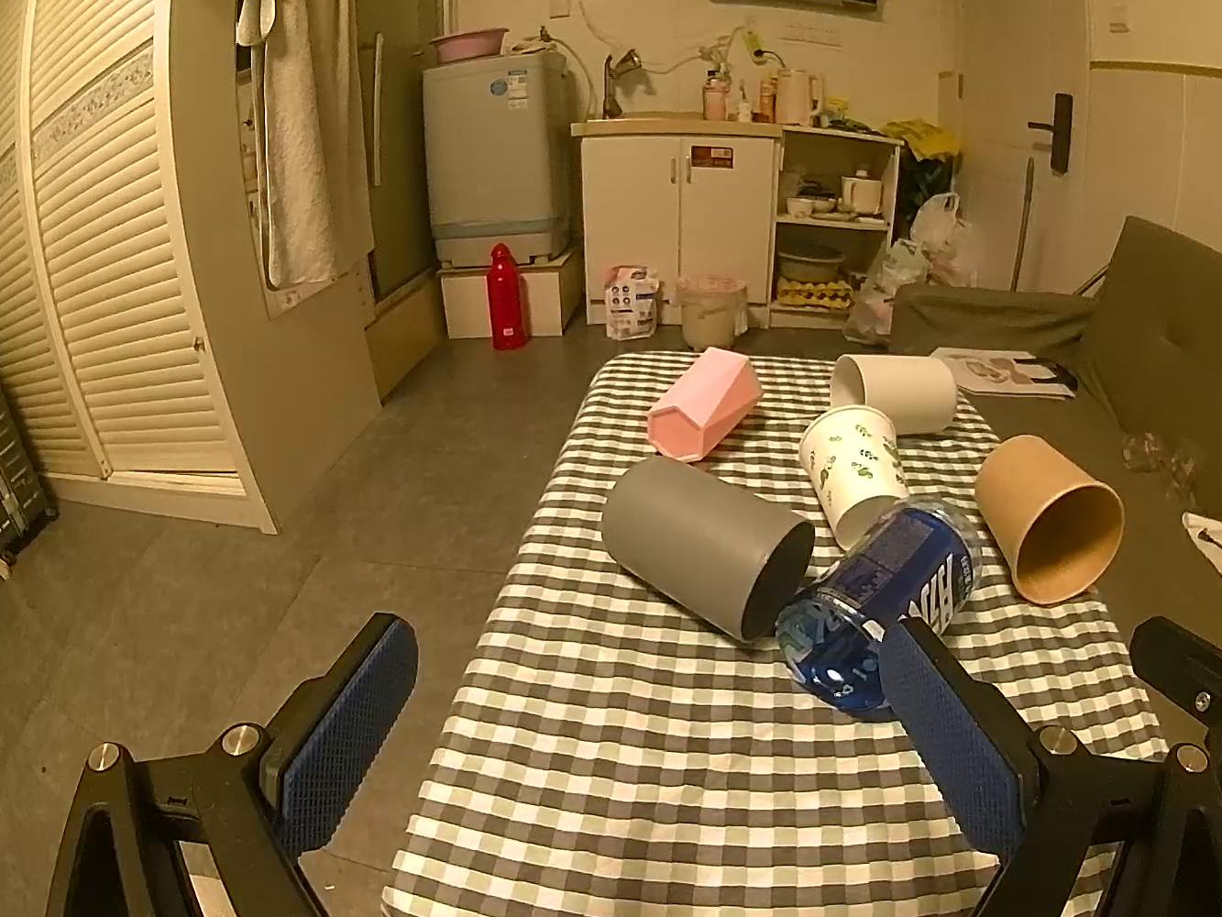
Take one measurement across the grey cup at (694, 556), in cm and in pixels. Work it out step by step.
Actual span ≈ 6.7 cm
Edges: (668, 598), (739, 486)
Span in pixels = √((739 − 668)² + (598 − 486)²) = 133 px
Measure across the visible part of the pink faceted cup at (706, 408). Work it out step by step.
Actual span ≈ 5.6 cm
Edges: (678, 381), (731, 431)
Span in pixels = √((731 − 678)² + (431 − 381)²) = 73 px
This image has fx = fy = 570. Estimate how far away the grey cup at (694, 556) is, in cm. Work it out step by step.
Depth = focal length × actual span ÷ span in pixels = 570 × 6.7 ÷ 133 = 28.7 cm
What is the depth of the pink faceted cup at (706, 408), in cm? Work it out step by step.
Depth = focal length × actual span ÷ span in pixels = 570 × 5.6 ÷ 73 = 43.7 cm
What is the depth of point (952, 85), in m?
1.710
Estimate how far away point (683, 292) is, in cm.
182.5
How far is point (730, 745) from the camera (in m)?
0.232
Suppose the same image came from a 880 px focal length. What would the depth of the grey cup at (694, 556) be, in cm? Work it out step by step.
Depth = focal length × actual span ÷ span in pixels = 880 × 6.7 ÷ 133 = 44.3 cm
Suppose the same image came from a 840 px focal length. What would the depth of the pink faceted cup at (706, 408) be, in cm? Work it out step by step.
Depth = focal length × actual span ÷ span in pixels = 840 × 5.6 ÷ 73 = 64.4 cm
